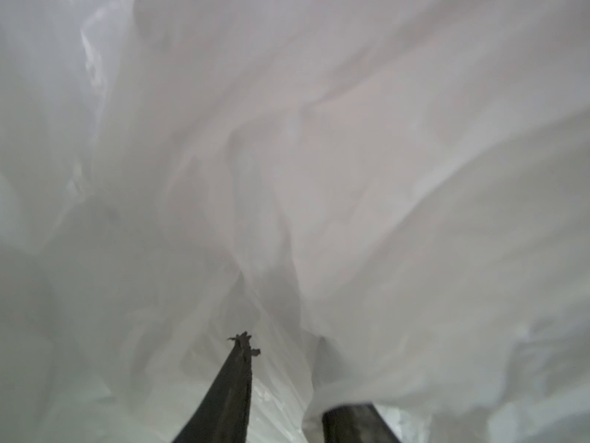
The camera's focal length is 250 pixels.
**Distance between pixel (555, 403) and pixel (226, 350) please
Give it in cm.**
I get 15.1 cm.

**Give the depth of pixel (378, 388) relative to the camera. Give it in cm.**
Around 12.5 cm.

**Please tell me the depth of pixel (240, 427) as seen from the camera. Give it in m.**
Somewhere near 0.079 m.

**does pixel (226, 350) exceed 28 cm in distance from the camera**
no

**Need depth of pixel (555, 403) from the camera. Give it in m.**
Depth: 0.113 m.

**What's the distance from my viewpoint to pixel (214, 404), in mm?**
Close to 66 mm.

